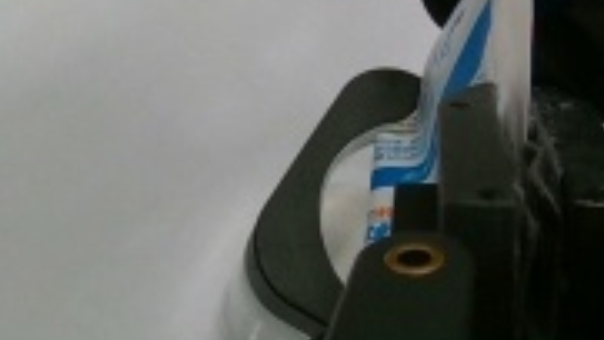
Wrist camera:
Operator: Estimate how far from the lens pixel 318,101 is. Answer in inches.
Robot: 11.2
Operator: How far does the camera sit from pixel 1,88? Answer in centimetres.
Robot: 26.3
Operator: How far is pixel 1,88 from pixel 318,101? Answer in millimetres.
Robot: 108
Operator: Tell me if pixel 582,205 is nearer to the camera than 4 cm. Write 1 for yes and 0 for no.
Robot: 0
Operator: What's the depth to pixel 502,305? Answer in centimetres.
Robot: 8.2
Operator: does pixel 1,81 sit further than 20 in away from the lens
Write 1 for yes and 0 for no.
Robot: 0
